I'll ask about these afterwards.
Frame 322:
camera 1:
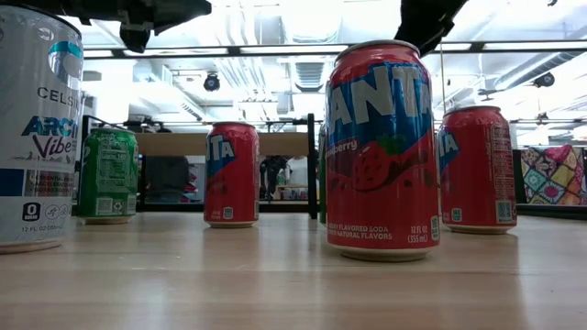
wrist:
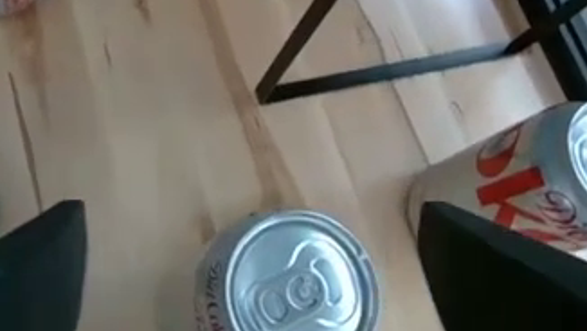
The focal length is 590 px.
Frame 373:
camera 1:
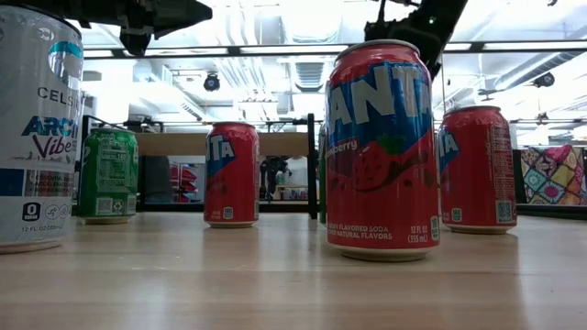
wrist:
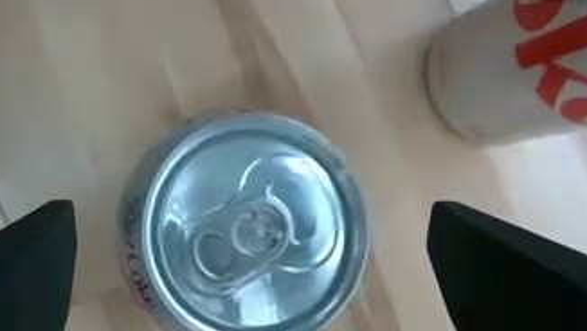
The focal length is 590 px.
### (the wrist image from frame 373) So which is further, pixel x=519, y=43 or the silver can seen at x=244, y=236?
pixel x=519, y=43

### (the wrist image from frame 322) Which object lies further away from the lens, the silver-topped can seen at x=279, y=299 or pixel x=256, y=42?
pixel x=256, y=42

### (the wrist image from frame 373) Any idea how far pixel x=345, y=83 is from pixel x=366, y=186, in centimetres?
4.8

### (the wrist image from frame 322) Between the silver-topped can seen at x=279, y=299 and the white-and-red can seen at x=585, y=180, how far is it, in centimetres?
14.2

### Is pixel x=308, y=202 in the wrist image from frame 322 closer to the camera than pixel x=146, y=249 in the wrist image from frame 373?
No.

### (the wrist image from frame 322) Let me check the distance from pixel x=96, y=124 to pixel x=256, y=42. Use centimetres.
11.3

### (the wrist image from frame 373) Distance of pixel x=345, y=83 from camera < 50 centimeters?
Yes.

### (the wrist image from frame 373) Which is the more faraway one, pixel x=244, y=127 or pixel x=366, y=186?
pixel x=366, y=186

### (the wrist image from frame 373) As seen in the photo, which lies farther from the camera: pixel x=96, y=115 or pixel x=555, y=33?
pixel x=96, y=115

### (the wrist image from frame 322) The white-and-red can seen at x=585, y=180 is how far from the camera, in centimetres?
25.5

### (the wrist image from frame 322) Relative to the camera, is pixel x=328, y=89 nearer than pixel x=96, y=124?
No.

